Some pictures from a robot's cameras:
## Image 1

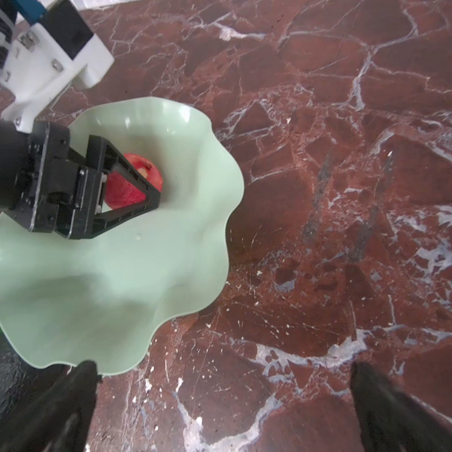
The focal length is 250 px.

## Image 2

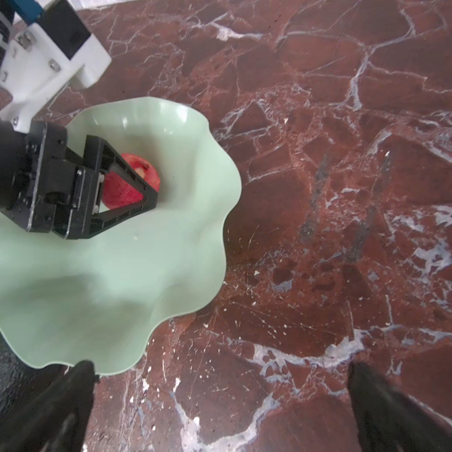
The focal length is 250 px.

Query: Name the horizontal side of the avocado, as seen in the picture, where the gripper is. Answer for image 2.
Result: right
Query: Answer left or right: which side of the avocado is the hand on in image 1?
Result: right
